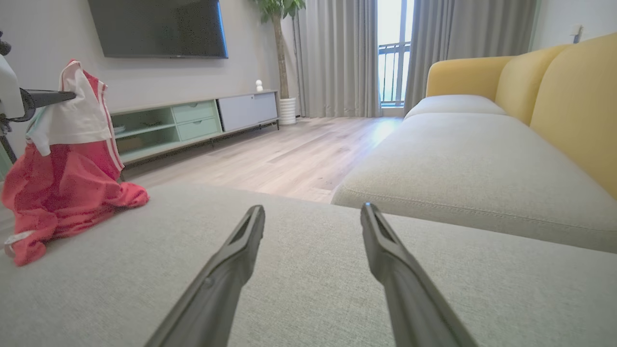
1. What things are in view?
In view are a sofa, a red and white garment, a TV, a low cabinet, a potted plant, curtains, a window and gripper fingers.
2. Is point (153, 220) nearer the camera than point (400, 46) is?
Yep.
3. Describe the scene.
This is a bright living room seen from just above a pale fabric sofa surface, with two dark gripper fingers in front. A red and white garment is held up on the left, near a low cabinet beneath a wall-mounted TV. A potted plant and grey curtains are at the far side of the room.
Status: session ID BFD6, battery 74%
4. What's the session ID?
The session ID is BFD6.
5. Could you figure out which of point (75, 165) and the wood floor at (289, 154) is farther away?
The wood floor at (289, 154).
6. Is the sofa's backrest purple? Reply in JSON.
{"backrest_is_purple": false, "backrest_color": "yellow"}
7. Between the garment at (67, 192) and the low TV cabinet at (192, 120), which is further from where the shot was taken?
The low TV cabinet.
